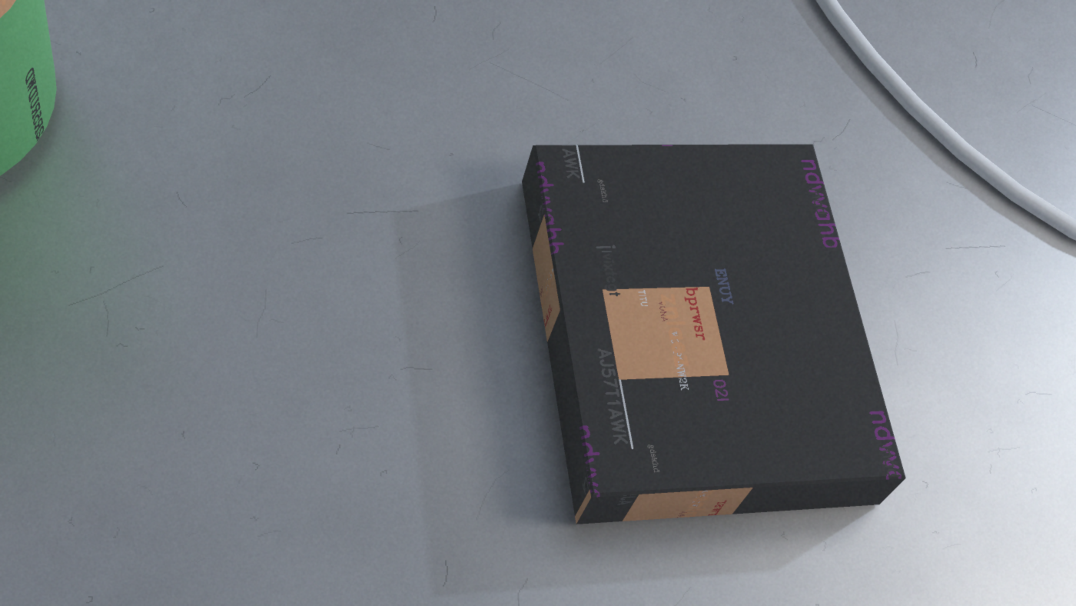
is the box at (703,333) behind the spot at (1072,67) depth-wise No.
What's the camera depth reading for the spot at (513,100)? The spot at (513,100) sits about 49.6 centimetres away.
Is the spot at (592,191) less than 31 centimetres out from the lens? No.
